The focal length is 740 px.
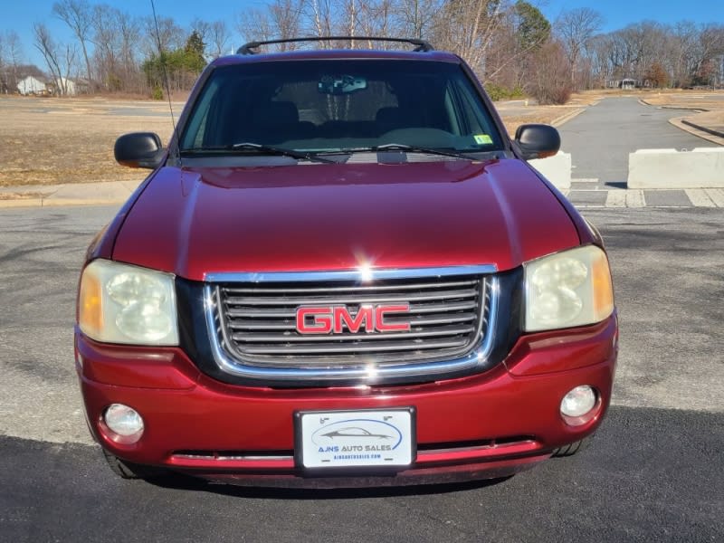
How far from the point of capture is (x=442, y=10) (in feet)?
53.7

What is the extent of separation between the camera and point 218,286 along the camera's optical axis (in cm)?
228

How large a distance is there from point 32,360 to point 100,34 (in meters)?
10.2

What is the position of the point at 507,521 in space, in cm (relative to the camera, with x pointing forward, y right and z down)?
(262, 52, 89)

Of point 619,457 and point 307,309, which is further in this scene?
point 619,457

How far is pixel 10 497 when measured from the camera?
281cm

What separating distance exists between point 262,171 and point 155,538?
58.9 inches

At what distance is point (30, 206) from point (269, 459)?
33.2 feet

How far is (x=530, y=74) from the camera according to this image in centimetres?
4997

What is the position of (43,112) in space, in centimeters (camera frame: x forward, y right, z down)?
(4056, -1750, -874)

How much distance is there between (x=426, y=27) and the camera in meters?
16.4

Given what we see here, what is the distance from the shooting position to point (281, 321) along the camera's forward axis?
2291 millimetres

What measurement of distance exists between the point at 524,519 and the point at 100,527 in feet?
4.94

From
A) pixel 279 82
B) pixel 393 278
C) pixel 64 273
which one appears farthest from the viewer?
pixel 64 273

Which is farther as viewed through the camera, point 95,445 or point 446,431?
point 95,445

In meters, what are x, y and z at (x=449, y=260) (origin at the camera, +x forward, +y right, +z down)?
(2.29, 0.27, -0.04)

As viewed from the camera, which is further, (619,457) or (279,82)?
(279,82)

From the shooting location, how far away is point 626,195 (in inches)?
435

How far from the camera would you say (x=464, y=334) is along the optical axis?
2.33 meters

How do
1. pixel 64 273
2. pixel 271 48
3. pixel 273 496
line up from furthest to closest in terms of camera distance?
pixel 271 48, pixel 64 273, pixel 273 496

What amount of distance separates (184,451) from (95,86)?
81793mm

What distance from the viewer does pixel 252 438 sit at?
2.26 meters

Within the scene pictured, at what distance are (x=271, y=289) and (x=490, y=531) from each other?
1154 millimetres
